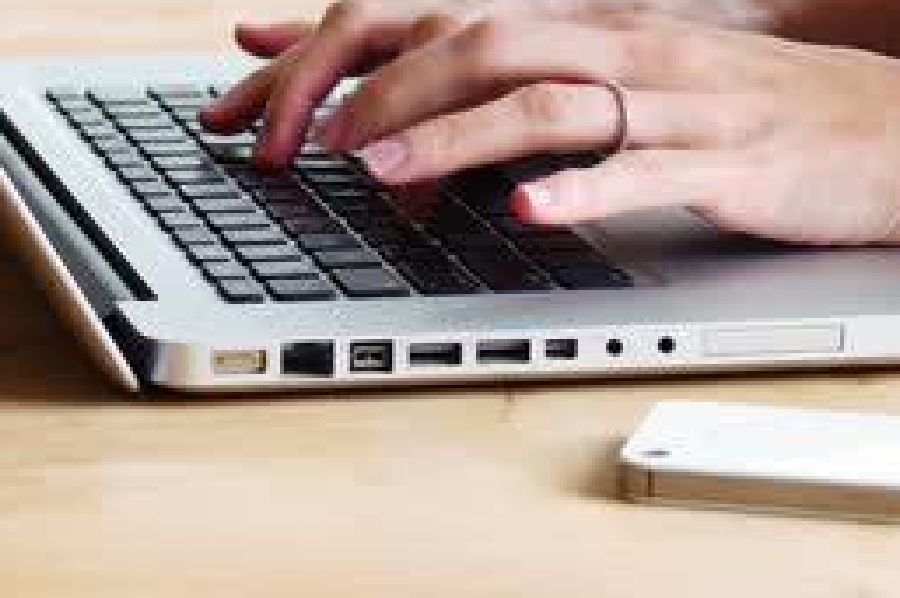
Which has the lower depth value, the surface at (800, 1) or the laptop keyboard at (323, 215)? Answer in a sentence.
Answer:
In this photo, of the surface at (800, 1) and the laptop keyboard at (323, 215), the one closer to the camera is the laptop keyboard at (323, 215).
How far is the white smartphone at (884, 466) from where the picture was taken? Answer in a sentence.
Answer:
Along the camera's viewing axis, the white smartphone at (884, 466) is 107.0 cm out.
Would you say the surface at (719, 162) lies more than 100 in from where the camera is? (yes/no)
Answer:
no
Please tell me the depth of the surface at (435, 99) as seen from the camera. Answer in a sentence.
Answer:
The surface at (435, 99) is at a depth of 123.0 cm.
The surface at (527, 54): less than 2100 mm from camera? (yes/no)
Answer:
yes
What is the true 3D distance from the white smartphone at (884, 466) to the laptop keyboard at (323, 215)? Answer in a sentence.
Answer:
The Euclidean distance from the white smartphone at (884, 466) to the laptop keyboard at (323, 215) measures 21.3 cm.
